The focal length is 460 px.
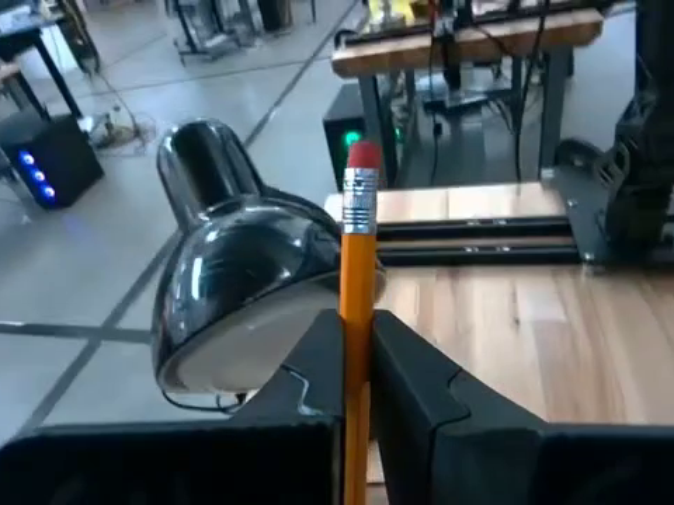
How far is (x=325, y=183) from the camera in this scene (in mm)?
2689

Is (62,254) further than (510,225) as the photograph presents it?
Yes

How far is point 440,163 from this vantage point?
2.52 meters

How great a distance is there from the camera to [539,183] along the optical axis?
2.180 ft

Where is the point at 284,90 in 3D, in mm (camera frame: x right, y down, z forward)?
(-490, -1500, 4207)

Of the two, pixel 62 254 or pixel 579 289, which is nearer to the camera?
pixel 579 289

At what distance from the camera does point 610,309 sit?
0.47 m

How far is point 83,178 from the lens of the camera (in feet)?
10.78

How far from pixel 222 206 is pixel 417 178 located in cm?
226.9

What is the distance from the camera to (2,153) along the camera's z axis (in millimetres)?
3190

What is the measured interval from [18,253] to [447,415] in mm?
3362

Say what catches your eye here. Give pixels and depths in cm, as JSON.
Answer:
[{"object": "orange pencil", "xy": [357, 281], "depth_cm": 9.6}]

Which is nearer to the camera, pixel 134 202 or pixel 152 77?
pixel 134 202

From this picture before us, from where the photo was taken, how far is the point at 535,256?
53.5 cm

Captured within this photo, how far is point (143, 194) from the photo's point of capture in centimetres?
307.1

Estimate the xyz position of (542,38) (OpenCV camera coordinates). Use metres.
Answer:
(0.575, -0.599, 1.281)

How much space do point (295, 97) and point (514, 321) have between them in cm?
380.8

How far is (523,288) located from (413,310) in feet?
0.41
